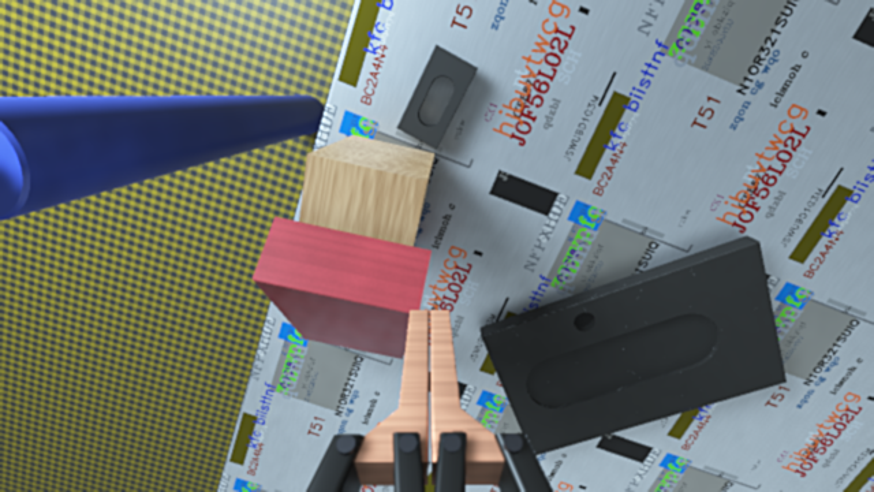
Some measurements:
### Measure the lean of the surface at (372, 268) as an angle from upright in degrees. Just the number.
49

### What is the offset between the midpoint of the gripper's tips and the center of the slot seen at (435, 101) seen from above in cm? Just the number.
6.9

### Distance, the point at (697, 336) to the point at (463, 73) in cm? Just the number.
27.4

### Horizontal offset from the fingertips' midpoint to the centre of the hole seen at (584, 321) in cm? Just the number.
14.9

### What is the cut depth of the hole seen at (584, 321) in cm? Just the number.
0.7

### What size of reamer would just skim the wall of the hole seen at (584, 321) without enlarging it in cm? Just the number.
1.7

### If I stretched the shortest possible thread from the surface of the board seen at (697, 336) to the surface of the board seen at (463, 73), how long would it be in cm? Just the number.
15.0

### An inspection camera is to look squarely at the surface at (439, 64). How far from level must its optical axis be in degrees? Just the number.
90

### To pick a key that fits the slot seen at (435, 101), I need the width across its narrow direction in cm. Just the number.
1.6

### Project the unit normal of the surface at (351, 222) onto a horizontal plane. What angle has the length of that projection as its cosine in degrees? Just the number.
90

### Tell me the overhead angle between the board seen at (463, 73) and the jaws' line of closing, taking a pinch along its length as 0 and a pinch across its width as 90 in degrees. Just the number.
63

